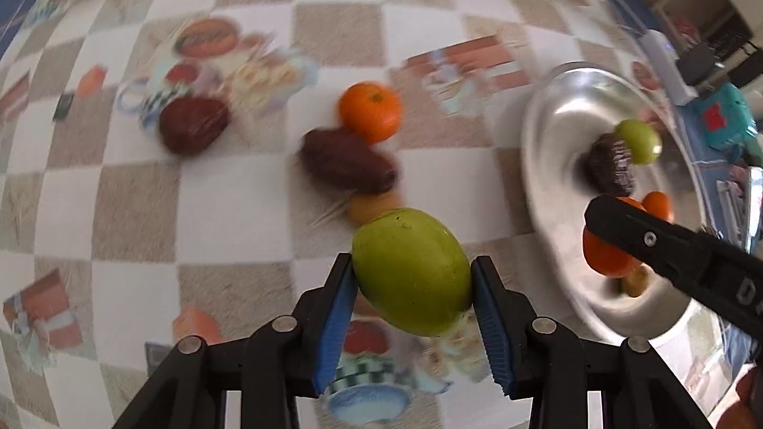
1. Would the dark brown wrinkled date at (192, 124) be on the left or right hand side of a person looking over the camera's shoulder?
left
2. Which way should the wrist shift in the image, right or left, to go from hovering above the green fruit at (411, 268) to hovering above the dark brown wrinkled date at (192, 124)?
left
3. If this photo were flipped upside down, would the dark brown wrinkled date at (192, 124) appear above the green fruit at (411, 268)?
no
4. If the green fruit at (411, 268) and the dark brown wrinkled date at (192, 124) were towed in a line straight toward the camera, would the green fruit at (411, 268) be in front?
yes
